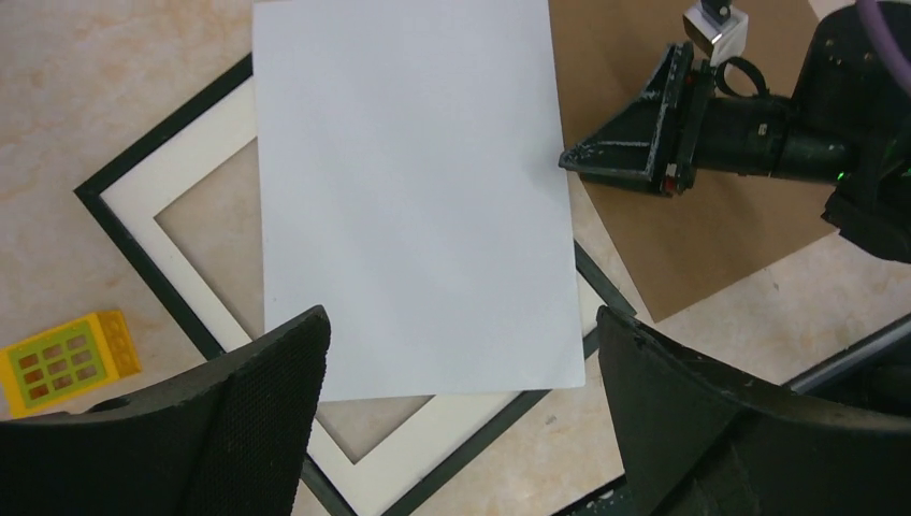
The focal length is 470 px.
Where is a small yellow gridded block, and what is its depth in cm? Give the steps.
Position in the image: (69, 360)
Edge pixels: (52, 329), (78, 394)
Size in pixels = sqrt((78 - 52)**2 + (394 - 329)**2) = 70 px
Physical size ~ 6.2 cm
Depth = focal length * physical size / size in pixels = 470 * 6.2 / 70 = 41.6 cm
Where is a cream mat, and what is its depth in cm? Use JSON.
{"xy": [205, 151], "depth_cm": 45.6}
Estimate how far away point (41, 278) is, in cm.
44.3
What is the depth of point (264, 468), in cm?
10.0
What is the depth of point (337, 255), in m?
0.452
